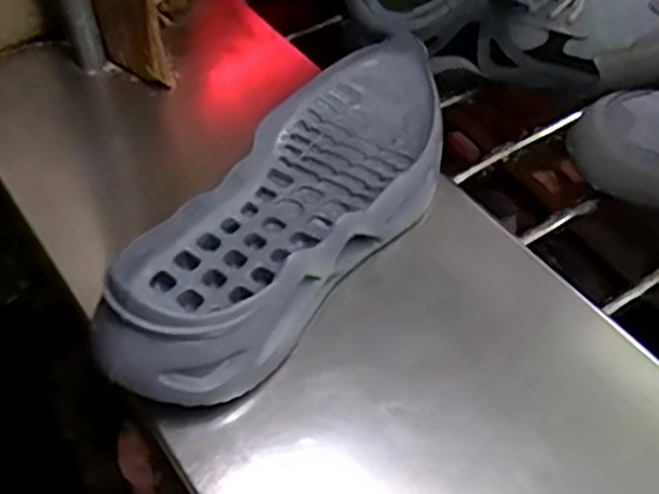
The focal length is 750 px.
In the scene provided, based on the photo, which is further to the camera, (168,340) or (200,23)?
(200,23)

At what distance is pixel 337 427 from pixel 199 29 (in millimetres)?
381

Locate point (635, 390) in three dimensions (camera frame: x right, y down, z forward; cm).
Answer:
(16.0, 7.5, 39.6)

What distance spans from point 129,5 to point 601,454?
0.404m

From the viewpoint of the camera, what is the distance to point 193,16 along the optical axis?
24.61 inches

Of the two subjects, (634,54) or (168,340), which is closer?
(168,340)

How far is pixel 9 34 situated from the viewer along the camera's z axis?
0.572 metres

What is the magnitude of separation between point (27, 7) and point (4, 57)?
0.041 metres

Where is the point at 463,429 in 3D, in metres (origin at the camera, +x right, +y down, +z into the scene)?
(0.069, 0.094, 0.388)

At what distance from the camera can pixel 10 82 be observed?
1.772 feet

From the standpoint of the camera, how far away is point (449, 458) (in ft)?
1.236

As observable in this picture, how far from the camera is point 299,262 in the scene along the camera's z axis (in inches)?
15.50

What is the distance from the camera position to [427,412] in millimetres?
393

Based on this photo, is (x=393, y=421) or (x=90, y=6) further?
(x=90, y=6)

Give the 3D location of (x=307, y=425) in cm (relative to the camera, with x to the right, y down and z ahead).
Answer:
(-1.1, 8.9, 37.5)

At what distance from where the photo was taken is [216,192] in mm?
434

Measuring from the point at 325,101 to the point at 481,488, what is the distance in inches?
10.54

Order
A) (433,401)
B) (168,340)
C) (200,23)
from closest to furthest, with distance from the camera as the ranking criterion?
(168,340)
(433,401)
(200,23)

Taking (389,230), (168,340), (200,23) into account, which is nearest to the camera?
(168,340)

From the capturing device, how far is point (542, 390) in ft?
1.318

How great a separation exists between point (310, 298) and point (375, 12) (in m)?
0.233

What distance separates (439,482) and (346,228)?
14.2 centimetres

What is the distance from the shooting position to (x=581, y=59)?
557 mm
